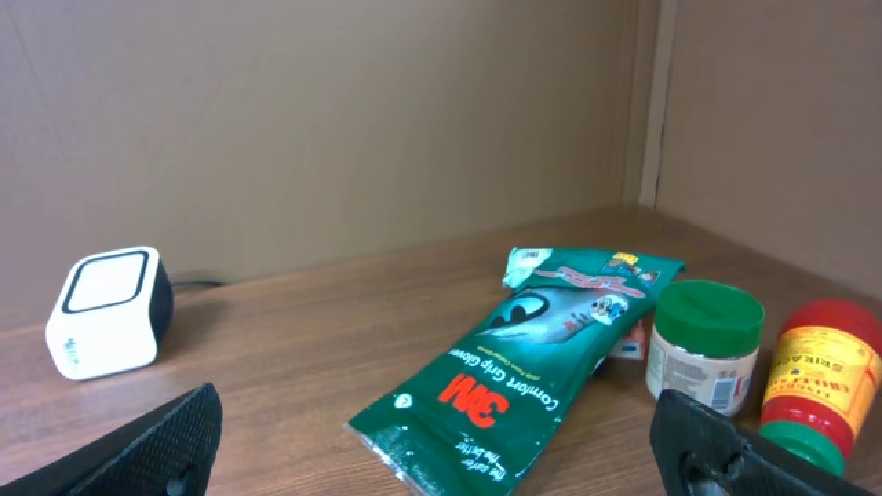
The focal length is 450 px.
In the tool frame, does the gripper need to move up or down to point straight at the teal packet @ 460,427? down
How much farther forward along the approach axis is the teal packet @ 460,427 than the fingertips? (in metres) approximately 0.167 metres
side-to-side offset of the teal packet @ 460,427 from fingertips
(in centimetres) 1.6 centimetres to the right
